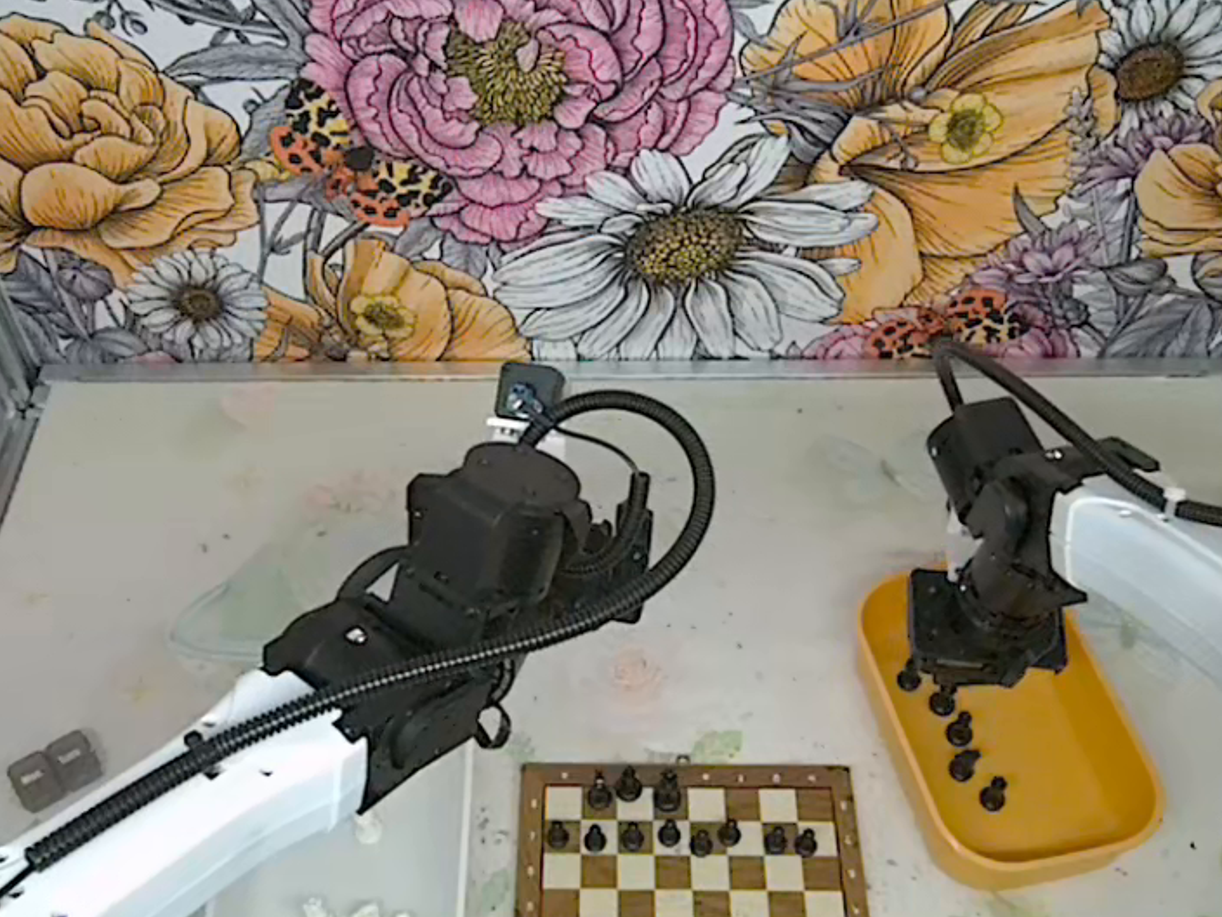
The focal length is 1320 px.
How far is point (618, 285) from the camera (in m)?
1.224
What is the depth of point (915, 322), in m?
1.255
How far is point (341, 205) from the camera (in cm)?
115.1
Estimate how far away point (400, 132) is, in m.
1.093
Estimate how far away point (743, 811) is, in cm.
94.3
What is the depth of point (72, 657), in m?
1.052
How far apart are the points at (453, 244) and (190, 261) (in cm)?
24.3
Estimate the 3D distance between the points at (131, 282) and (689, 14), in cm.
56.2
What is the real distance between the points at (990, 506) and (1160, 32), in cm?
51.2
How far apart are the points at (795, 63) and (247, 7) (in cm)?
42.9
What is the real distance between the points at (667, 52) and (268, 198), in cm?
36.9
